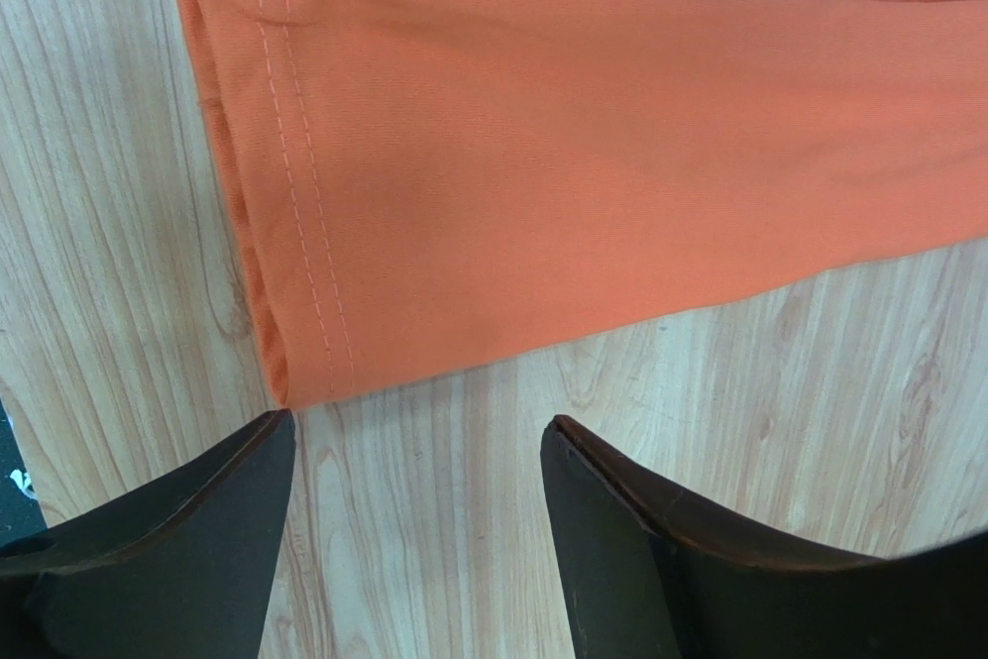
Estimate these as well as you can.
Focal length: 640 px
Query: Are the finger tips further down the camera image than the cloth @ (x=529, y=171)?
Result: Yes.
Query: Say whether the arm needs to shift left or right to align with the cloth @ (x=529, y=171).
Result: It's right for the cloth.
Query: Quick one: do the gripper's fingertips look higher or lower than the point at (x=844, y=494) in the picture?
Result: The gripper's fingertips are higher in the picture.
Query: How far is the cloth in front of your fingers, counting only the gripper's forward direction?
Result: I'd say 6.6 cm.
